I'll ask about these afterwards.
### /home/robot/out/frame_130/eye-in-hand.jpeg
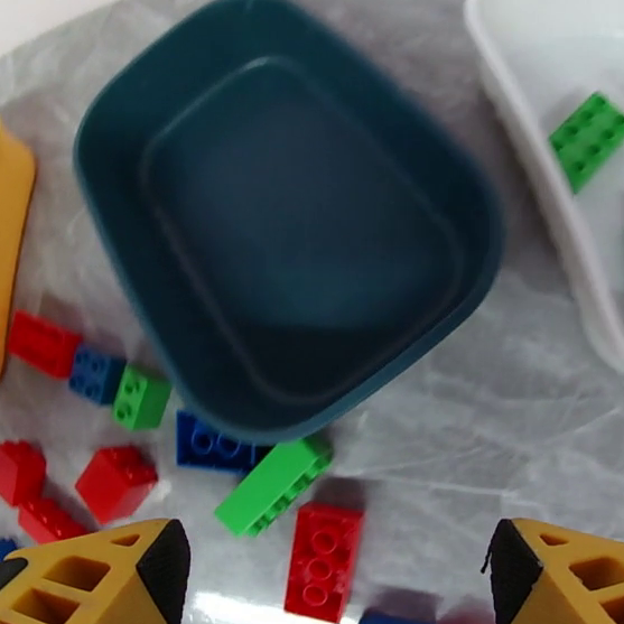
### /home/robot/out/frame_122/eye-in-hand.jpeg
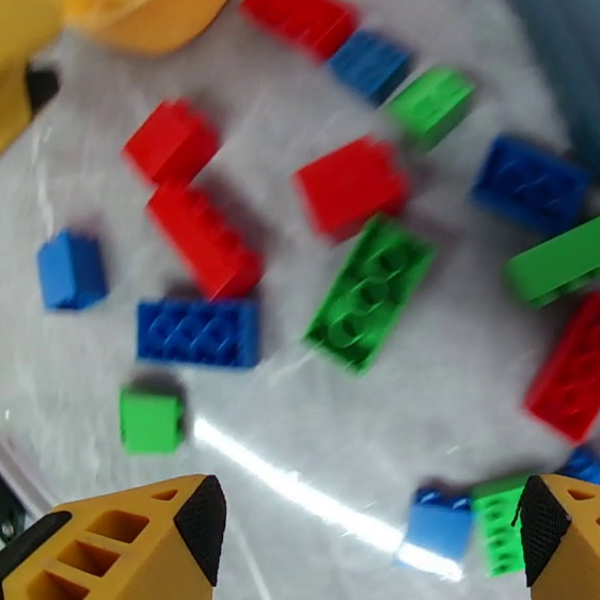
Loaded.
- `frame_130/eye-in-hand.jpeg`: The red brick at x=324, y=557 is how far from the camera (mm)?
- 217mm
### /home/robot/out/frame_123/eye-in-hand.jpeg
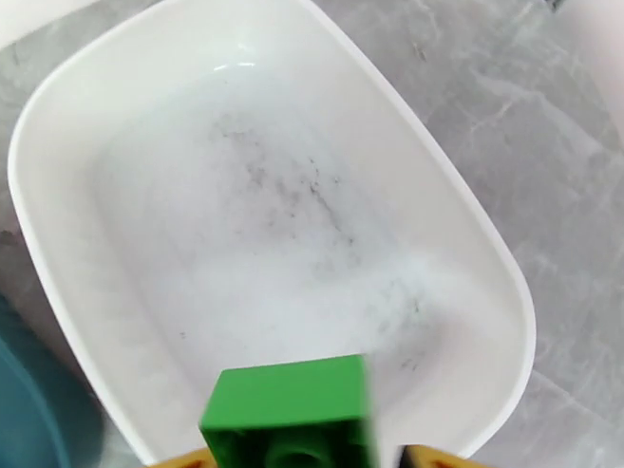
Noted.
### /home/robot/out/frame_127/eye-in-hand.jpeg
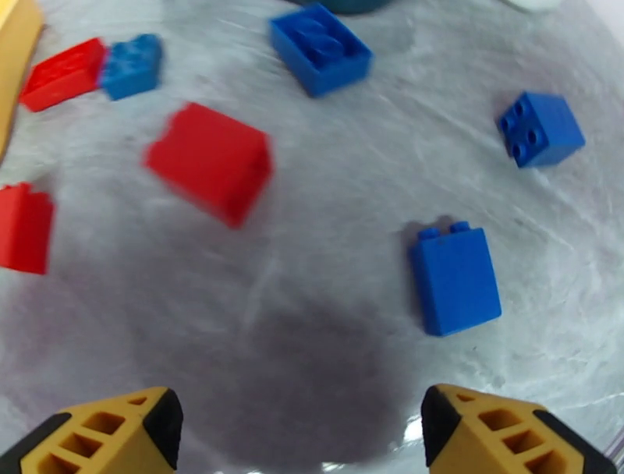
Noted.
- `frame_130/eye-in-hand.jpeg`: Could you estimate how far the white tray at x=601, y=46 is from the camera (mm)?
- 240mm
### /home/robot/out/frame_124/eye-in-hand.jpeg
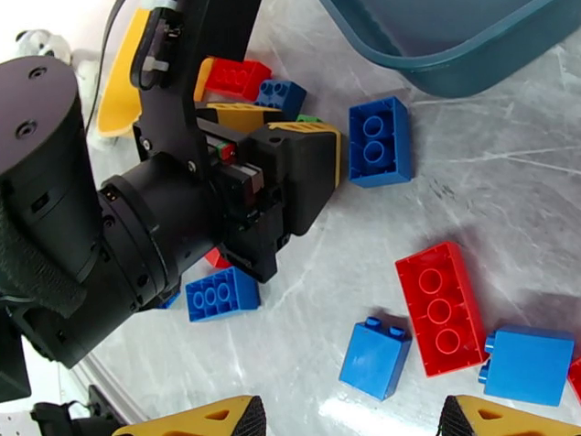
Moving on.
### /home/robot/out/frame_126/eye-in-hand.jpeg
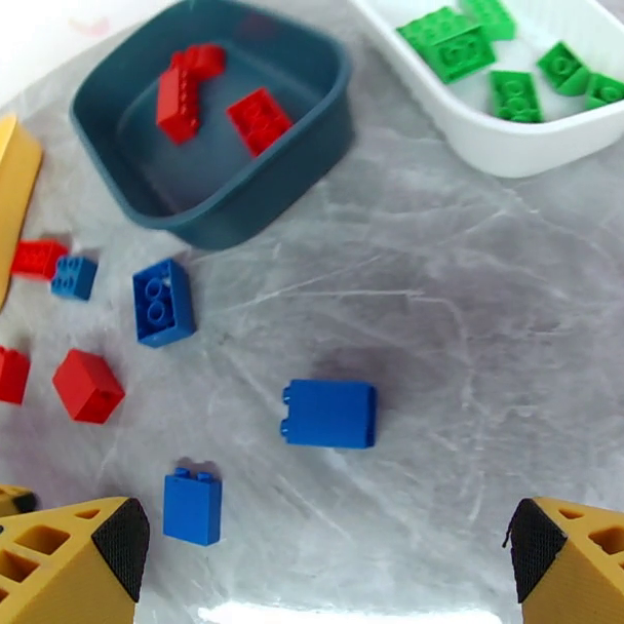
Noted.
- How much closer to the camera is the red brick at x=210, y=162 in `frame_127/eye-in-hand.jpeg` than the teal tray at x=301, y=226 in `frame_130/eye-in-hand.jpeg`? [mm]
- 157mm
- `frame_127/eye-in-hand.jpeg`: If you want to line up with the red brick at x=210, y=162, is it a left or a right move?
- left
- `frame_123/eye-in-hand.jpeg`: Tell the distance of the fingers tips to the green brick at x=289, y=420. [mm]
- 31mm
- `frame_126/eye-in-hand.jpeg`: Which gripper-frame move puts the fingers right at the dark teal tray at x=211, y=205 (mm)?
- 58mm left, 38mm up, 151mm forward
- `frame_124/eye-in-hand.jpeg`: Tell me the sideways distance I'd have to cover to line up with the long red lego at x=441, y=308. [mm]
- 45mm right
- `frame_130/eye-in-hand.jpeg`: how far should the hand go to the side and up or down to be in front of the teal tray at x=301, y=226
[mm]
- 21mm left, 6mm up
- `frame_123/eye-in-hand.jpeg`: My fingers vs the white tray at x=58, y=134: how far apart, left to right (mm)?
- 131mm left
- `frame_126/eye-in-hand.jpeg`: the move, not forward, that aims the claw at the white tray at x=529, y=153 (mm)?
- 106mm right, 69mm up
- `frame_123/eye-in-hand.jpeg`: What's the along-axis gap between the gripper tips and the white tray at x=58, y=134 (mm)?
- 116mm
